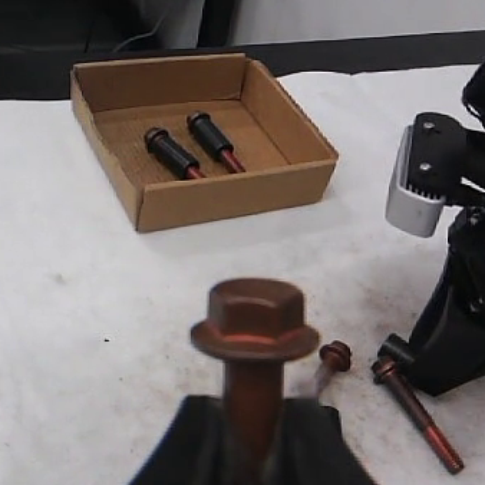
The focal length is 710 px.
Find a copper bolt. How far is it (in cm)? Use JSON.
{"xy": [385, 370], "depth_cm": 41.7}
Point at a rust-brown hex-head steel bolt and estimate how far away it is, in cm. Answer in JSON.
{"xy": [254, 330], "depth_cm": 10.5}
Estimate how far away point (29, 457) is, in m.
0.348
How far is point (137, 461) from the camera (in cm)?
35.8
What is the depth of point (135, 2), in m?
2.026
